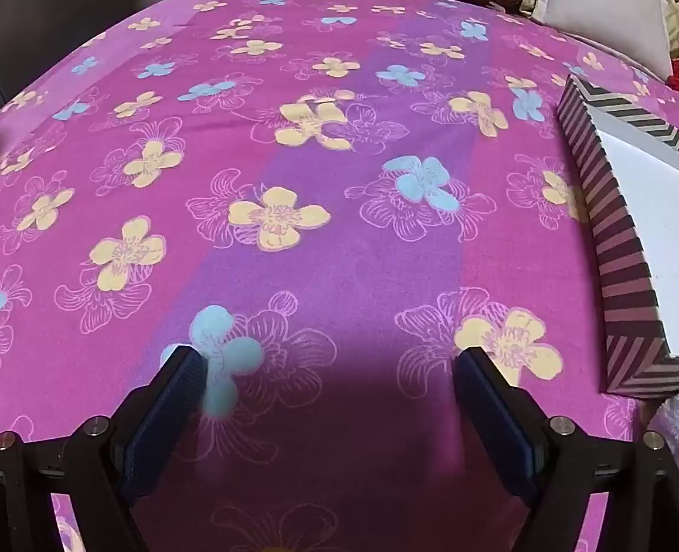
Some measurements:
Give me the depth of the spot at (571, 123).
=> 19.3 centimeters
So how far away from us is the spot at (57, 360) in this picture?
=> 11.3 centimeters
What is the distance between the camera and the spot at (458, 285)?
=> 14.0 centimeters
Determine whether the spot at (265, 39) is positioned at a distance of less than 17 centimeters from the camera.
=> nope
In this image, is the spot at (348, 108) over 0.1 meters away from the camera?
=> yep
